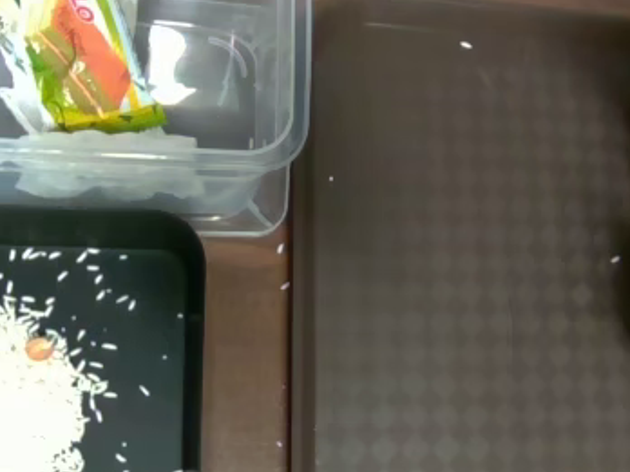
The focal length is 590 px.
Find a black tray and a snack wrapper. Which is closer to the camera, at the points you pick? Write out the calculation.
Black tray: at (149, 255), depth ≈ 31.9 cm
Snack wrapper: at (51, 13), depth ≈ 25.1 cm
Depths: 25.1 < 31.9
Closer to the camera: snack wrapper
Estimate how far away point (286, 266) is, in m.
0.330
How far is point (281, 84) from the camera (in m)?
0.241
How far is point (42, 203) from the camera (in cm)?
28.9
